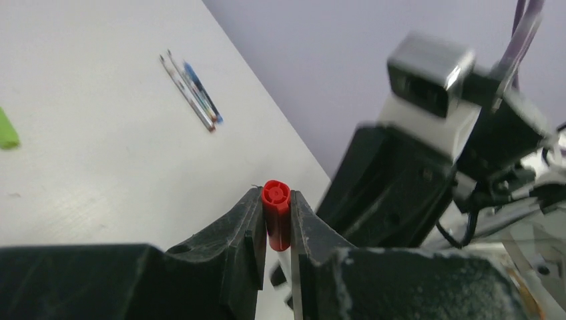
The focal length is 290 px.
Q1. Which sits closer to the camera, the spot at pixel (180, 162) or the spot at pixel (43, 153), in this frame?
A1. the spot at pixel (43, 153)

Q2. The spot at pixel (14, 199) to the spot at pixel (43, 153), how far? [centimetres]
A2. 4.6 cm

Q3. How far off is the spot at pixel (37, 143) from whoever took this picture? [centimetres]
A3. 23.0 cm

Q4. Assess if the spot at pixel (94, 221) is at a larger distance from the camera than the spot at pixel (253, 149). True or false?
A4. false

